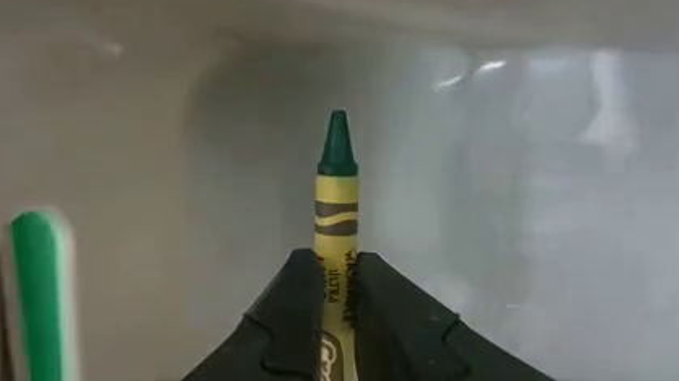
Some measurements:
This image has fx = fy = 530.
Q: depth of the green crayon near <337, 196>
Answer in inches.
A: 3.8
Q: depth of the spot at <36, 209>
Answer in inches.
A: 3.2
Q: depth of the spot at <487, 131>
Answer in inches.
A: 5.1
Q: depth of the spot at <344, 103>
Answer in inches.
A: 5.1
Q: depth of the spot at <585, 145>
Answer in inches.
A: 5.1
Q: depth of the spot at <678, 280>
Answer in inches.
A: 5.3
